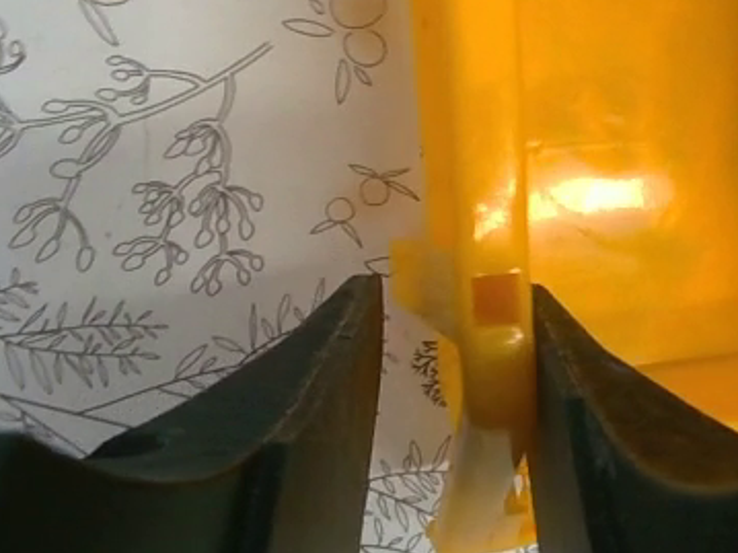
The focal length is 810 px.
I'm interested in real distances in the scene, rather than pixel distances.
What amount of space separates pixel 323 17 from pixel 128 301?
7.6 centimetres

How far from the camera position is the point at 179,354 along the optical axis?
18.3 cm

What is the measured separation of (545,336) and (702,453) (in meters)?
0.042

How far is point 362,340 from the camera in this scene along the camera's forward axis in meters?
0.123

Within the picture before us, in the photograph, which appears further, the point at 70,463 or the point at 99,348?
the point at 99,348

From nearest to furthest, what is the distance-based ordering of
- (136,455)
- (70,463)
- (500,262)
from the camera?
(70,463), (136,455), (500,262)

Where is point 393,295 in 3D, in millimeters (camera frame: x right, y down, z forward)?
(6, 4, 188)

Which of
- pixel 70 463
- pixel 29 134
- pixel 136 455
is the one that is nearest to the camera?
pixel 70 463

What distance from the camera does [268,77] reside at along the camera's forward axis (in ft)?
0.596

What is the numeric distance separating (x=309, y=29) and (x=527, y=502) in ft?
0.366

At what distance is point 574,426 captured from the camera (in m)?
0.083

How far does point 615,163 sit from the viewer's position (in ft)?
0.631

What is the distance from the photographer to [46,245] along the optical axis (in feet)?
0.585

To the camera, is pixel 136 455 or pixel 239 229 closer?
pixel 136 455

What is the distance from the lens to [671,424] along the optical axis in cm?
8.0

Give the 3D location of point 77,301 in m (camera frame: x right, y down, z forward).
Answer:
(-0.062, 0.005, 0.180)

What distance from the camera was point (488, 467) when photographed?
127mm

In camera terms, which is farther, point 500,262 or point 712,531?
point 500,262

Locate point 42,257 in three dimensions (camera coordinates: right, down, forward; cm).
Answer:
(-6.9, -0.4, 17.8)

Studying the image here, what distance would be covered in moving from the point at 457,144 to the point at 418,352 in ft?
0.280

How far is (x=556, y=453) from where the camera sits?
91 mm

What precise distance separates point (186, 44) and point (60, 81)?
0.027m

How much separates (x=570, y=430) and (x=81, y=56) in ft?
0.460
